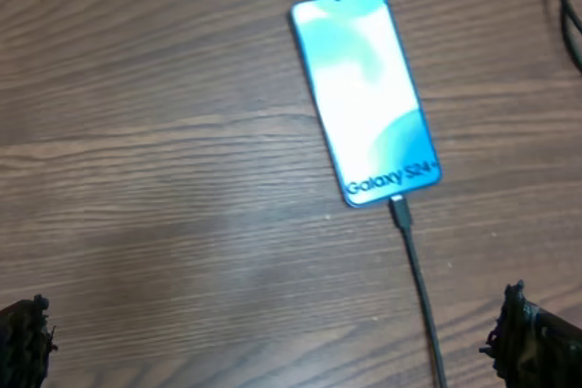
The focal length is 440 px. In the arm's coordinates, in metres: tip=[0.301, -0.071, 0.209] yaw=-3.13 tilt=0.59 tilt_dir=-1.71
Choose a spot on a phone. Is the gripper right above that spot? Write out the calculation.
Phone: pixel (373, 121)
Going straight down, the gripper lands at: (225, 257)
Gap right in the image ≈ 0.106 m
Gap up in the image ≈ 0.099 m
Image right, in the arm's axes = (cos(yaw), sin(yaw)) = (cos(-3.13), sin(-3.13)) = (-1.000, -0.012)
Image up, in the arm's axes = (-sin(yaw), cos(yaw)) = (0.012, -1.000)
Move = gap right * image right + gap up * image up = 0.106 * (-1.000, -0.012) + 0.099 * (0.012, -1.000) = (-0.105, -0.100) m
Goal = tip + move = (0.301, -0.071) + (-0.105, -0.100) = (0.196, -0.171) m
Distance to move = sqrt((-0.105)^2 + (-0.100)^2) = 0.145 m
Lined up (within 0.02 m)? 0.145 >= 0.02, so no
